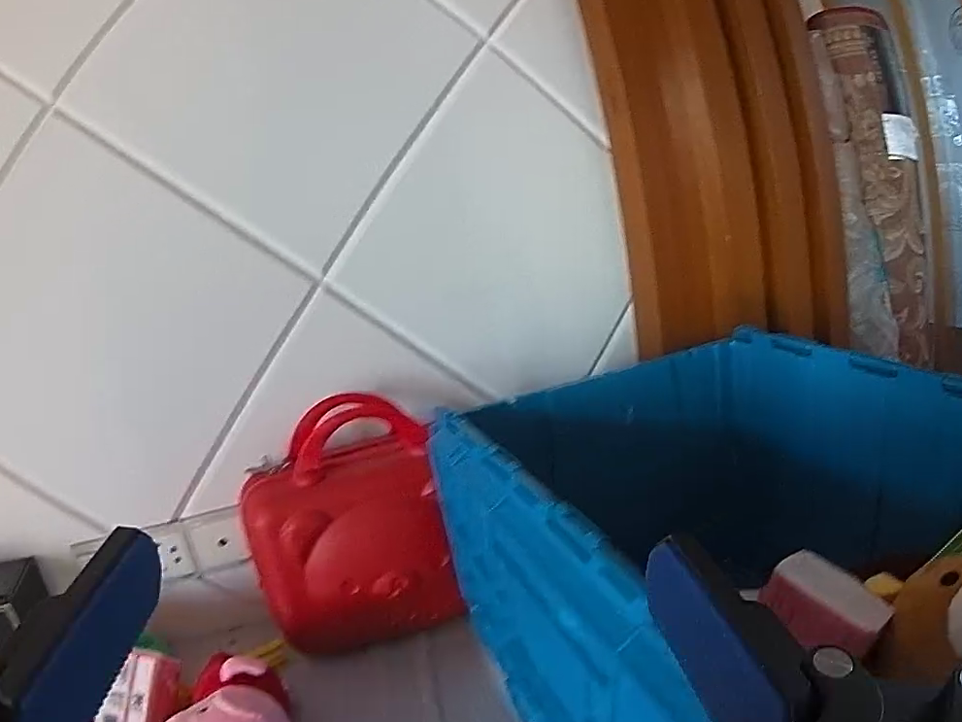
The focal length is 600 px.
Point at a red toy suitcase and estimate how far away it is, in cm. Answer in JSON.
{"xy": [348, 553], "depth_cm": 61.8}
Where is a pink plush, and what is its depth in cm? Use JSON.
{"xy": [231, 713], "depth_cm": 43.1}
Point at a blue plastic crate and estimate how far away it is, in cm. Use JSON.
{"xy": [556, 640], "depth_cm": 31.2}
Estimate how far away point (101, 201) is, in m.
0.634
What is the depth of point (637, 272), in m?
0.786
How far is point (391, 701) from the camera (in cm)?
57.2
